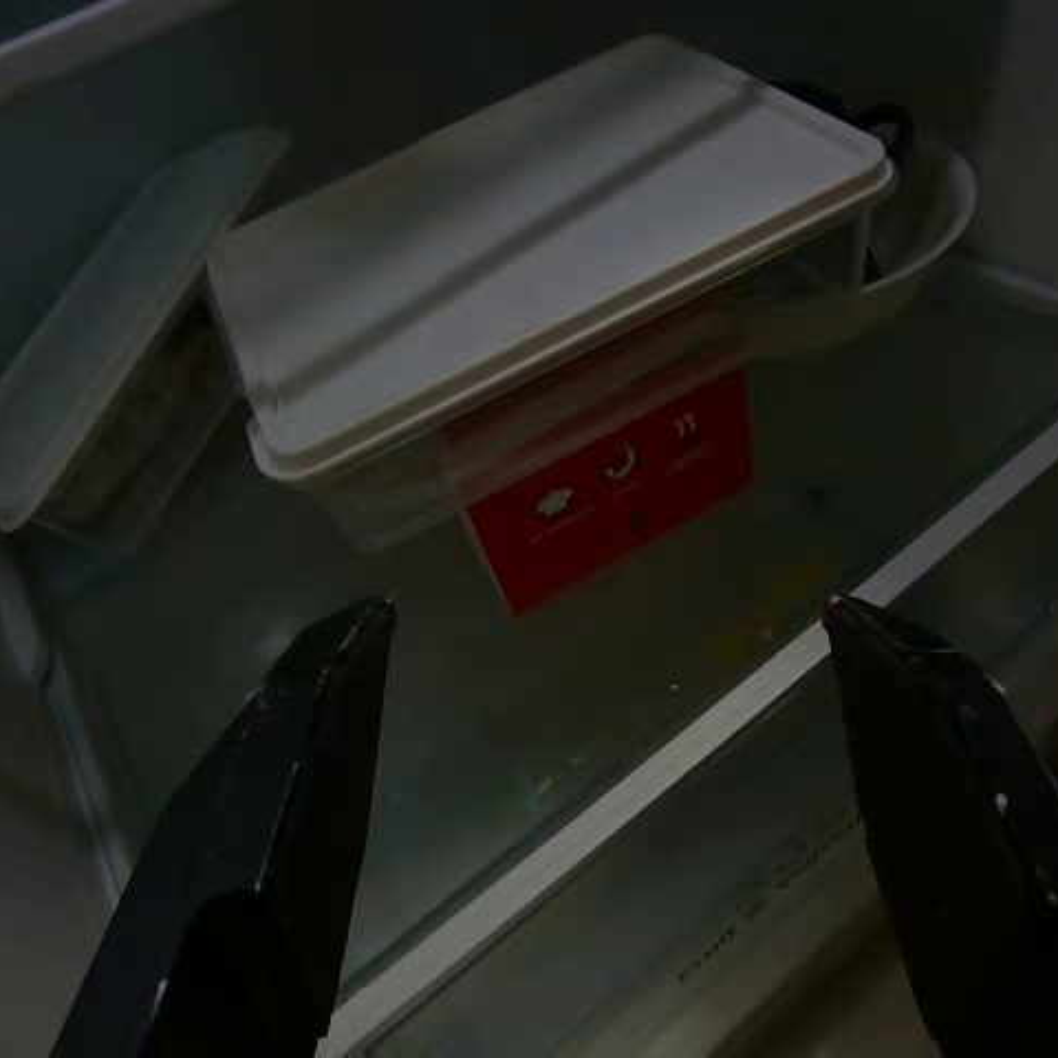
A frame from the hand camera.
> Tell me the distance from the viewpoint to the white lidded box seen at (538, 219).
28.6 centimeters
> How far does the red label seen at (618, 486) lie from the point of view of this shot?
31.2 centimeters
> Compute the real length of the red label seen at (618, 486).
10.7 centimeters
